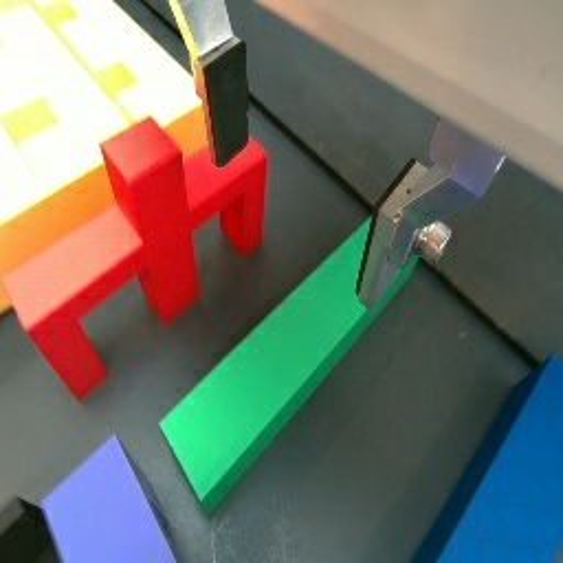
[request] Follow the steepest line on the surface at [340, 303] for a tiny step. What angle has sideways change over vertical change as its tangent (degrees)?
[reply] 90
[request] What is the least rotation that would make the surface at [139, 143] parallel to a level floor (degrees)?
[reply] 0
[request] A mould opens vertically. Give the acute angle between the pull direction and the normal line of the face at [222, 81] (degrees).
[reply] 88
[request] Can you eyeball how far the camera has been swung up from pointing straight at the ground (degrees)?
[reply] 36
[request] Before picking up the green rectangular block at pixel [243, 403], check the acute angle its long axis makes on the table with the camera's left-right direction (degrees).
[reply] 42
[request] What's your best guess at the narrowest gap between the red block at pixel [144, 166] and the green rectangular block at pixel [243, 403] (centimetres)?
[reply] 5.5
